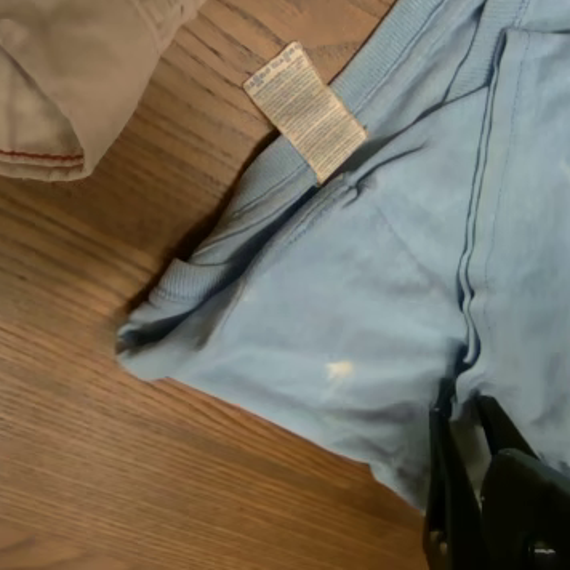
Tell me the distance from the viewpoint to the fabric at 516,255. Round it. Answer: 10 in.
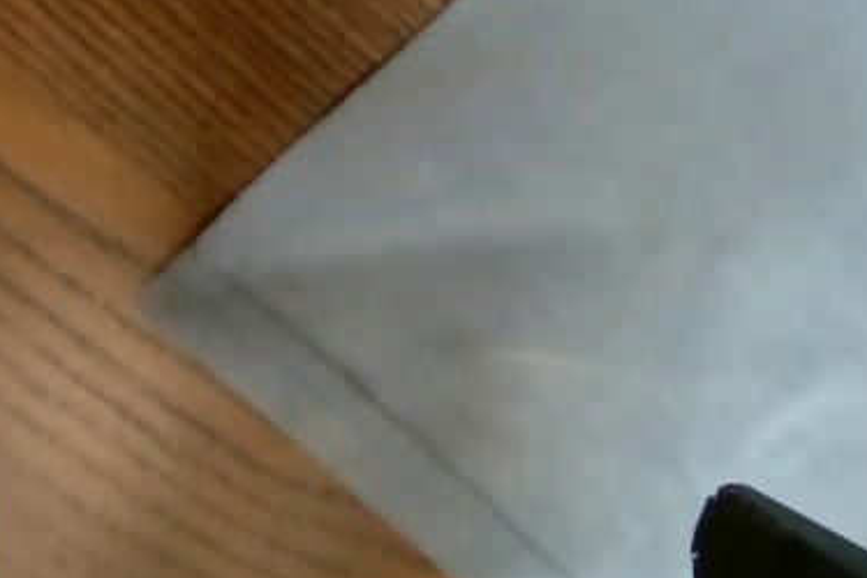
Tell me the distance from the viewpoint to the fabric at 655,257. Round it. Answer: 5 in.
